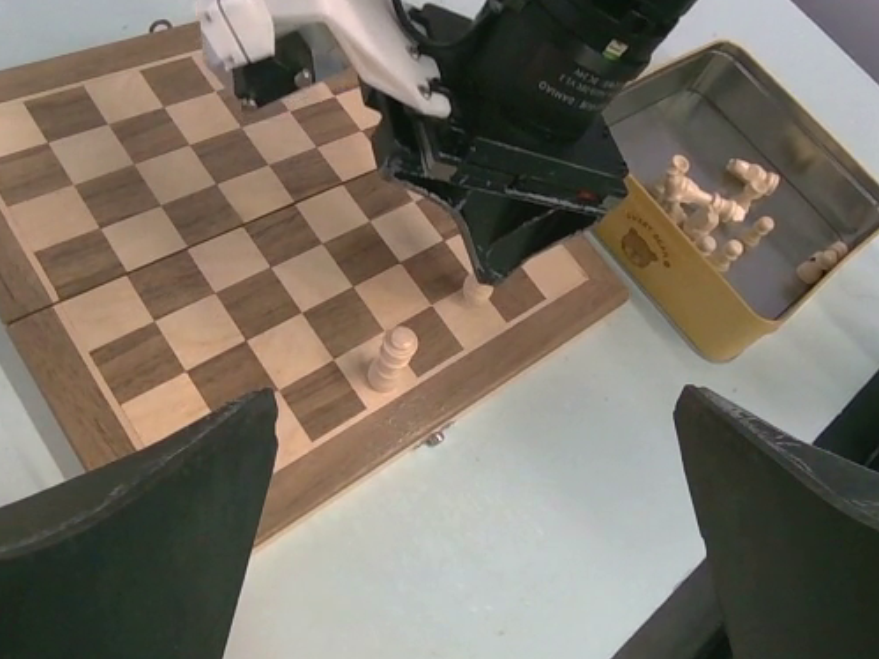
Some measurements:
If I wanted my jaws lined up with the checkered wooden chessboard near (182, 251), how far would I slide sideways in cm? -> 14.9 to the left
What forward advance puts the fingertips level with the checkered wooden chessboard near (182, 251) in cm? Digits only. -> 15.9
